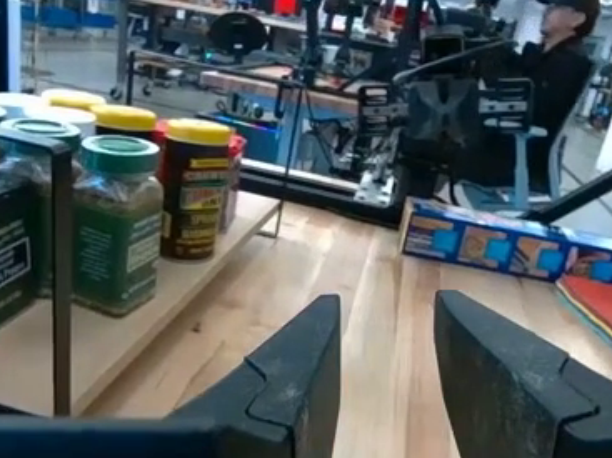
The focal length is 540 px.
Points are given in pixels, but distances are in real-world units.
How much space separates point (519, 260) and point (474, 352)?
611 millimetres

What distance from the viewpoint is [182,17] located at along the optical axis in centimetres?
354.7

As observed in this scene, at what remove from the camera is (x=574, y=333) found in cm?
52.8

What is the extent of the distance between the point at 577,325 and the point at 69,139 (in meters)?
0.501

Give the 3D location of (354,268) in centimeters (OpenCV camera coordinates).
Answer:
(5.4, 4.4, 59.2)

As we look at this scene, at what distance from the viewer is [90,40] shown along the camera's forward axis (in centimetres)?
403.6

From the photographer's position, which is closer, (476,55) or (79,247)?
(79,247)

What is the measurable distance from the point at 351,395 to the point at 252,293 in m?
0.155

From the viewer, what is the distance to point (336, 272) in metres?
0.575

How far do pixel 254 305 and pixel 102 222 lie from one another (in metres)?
0.188

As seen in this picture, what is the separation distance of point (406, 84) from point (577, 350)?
0.318m

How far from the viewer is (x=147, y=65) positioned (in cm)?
349.6

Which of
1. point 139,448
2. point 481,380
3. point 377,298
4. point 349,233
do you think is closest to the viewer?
point 139,448

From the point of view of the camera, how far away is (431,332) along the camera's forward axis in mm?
487

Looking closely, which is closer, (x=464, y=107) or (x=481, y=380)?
(x=481, y=380)

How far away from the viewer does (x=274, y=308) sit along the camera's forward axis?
0.484 metres

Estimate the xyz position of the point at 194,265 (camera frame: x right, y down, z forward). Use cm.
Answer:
(-8.8, 2.9, 43.8)

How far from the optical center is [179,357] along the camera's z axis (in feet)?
1.311

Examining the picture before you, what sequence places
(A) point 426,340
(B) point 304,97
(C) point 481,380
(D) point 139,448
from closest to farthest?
(D) point 139,448, (C) point 481,380, (A) point 426,340, (B) point 304,97

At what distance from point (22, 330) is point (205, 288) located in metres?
0.190

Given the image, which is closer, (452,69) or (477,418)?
(477,418)

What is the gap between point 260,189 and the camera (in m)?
0.793

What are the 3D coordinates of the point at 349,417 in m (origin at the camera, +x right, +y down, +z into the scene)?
(0.030, 0.127, 0.365)
